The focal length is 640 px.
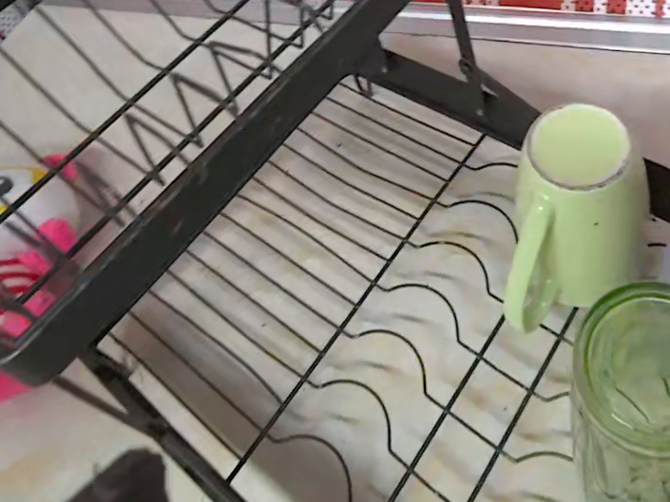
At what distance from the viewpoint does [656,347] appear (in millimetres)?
236

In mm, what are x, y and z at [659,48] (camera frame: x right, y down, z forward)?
(290, -166, 510)

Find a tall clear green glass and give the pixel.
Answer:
(657, 417)

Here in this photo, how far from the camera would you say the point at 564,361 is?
1.286 ft

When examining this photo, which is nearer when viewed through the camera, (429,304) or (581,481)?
(581,481)

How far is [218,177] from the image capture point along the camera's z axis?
0.24 m

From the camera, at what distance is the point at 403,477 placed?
39.5 cm

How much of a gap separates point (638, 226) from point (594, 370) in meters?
0.14

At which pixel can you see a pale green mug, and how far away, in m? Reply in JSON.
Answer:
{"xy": [580, 209], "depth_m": 0.321}

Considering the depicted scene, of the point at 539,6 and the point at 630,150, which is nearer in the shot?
the point at 630,150

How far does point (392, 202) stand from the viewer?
0.49 m

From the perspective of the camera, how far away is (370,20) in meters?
0.26

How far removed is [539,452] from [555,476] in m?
0.01

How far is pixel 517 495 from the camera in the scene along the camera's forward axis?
371 mm

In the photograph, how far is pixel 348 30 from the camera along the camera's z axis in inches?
9.87

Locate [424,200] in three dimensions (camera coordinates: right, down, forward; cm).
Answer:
(7.0, -3.6, 48.2)

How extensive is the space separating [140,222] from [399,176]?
299mm

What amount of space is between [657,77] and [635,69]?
20 millimetres

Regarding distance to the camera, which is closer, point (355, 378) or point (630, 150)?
point (630, 150)

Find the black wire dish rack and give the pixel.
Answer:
(241, 159)
